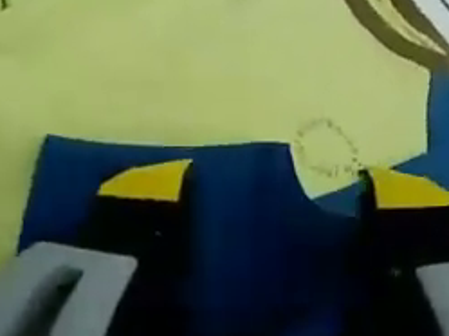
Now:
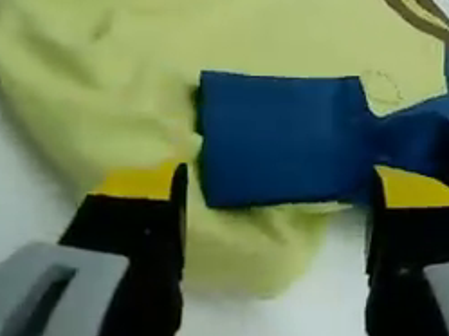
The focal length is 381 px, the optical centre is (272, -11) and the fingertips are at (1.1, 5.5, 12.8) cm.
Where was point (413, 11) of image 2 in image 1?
[393, 27]
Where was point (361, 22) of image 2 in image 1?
[316, 46]
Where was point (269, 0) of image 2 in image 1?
[187, 18]
